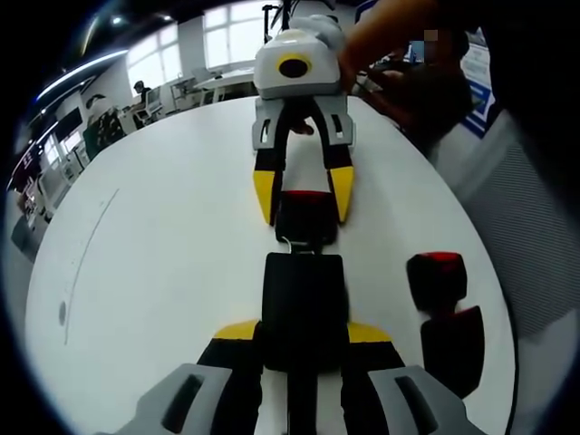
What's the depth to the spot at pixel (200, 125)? 0.355 m
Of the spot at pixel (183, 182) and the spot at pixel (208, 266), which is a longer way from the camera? the spot at pixel (183, 182)
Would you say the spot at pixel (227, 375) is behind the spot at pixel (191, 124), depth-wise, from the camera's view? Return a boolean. false
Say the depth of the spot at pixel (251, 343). 0.077 m
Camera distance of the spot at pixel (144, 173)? 0.248 m
